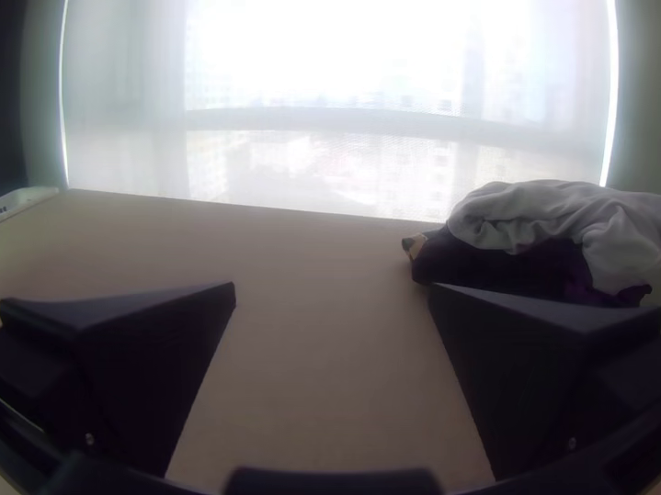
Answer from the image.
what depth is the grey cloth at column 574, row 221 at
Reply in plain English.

Measured from the camera, the grey cloth at column 574, row 221 is 22.3 cm away.

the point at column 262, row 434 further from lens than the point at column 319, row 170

no

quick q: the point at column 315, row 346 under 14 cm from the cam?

no

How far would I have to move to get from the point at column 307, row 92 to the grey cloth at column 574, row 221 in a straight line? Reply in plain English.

A string stretched from the point at column 307, row 92 to the grey cloth at column 574, row 221 would measure 65.5 cm.

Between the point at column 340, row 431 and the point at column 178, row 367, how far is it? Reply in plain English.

The Euclidean distance from the point at column 178, row 367 to the point at column 340, row 431 measures 16.7 cm.

